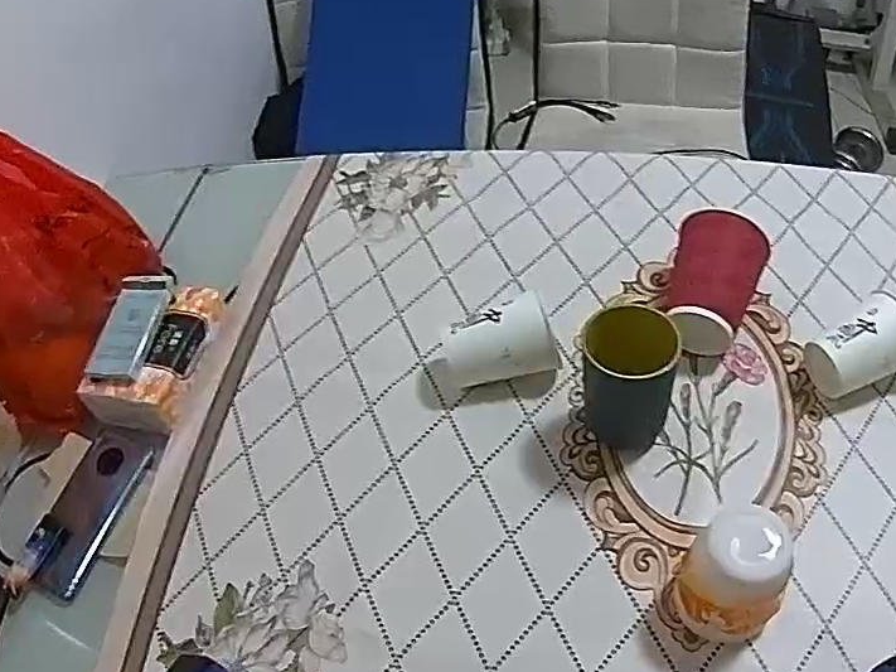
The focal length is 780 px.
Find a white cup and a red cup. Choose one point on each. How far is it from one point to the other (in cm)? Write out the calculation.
White cup: at (878, 344), depth: about 59.3 cm
Red cup: at (717, 264), depth: about 63.2 cm
Offset across the image: about 14.7 cm
Depth offset = 63.2 - 59.3 = 3.9 cm
Total distance = sqrt(offset across the image^2 + depth offset^2) = sqrt(14.7^2 + 3.9^2) = 15.2 cm
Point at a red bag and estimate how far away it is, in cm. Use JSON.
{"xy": [24, 252], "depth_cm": 57.2}
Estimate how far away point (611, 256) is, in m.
0.734
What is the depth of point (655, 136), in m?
1.337
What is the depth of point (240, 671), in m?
0.518
